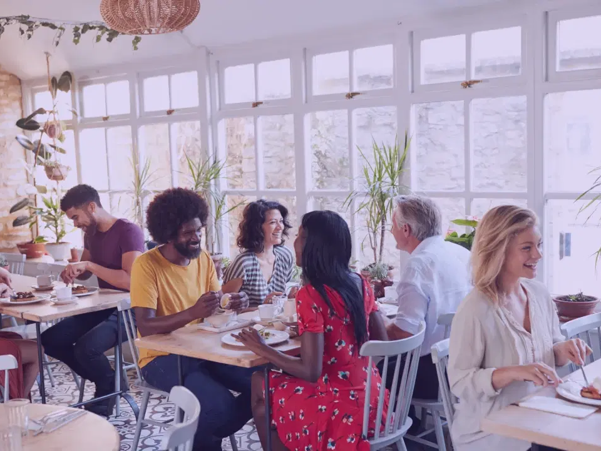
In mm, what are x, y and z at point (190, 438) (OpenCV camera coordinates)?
(-282, 547, 1790)

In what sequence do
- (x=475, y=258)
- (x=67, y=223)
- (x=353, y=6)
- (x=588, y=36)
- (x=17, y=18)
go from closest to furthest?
(x=475, y=258)
(x=588, y=36)
(x=353, y=6)
(x=17, y=18)
(x=67, y=223)

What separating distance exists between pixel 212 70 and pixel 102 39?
116 centimetres

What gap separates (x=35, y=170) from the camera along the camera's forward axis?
686 centimetres

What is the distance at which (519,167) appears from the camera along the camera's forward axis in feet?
13.5

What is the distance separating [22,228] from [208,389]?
511cm

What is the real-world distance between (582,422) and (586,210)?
7.59 feet

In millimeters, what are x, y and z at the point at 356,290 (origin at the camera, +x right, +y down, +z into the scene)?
(216, 252, 2695)

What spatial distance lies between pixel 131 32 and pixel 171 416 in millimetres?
2284

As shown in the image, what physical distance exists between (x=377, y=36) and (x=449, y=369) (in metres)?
2.85

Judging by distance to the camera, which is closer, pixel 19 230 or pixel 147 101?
pixel 147 101

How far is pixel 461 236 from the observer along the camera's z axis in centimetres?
401

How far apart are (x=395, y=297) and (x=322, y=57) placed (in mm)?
1962

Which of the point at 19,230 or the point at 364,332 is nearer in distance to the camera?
the point at 364,332

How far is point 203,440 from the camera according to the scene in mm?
3030

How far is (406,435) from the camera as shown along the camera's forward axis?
3.30 metres

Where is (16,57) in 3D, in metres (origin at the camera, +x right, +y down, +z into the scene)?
(-2.82, -1.66, 6.90)

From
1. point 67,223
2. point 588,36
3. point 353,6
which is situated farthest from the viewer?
point 67,223

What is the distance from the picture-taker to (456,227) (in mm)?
4313

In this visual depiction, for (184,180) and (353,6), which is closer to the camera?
(353,6)

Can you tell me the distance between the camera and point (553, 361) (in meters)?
2.48

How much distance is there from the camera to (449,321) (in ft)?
10.3

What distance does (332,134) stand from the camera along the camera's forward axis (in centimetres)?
501
